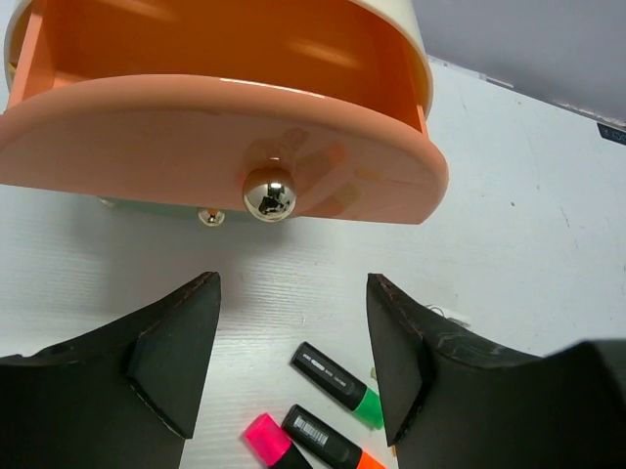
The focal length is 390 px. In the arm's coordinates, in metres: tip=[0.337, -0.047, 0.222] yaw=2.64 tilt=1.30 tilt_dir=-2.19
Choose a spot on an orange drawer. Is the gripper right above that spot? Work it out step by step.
Orange drawer: pixel (226, 137)
Spot straight below the gripper: (203, 344)
Gap right in the image ≈ -0.034 m (as if seen from straight overhead; perspective puts the point's pixel right of the landing spot)
Gap up in the image ≈ 0.042 m
Image right, in the arm's axes = (cos(yaw), sin(yaw)) = (cos(2.64), sin(2.64)) = (-0.877, 0.481)
Image up, in the arm's axes = (-sin(yaw), cos(yaw)) = (-0.481, -0.877)
Move = gap right × image right + gap up × image up = -0.034 × (-0.877, 0.481) + 0.042 × (-0.481, -0.877) = (0.010, -0.053) m
New position = tip + move = (0.337, -0.047) + (0.010, -0.053) = (0.347, -0.100) m
Length of the move = √(0.010² + (-0.053)²) = 0.054 m
Lined up (within 0.02 m)? 0.054 ≥ 0.02, so no
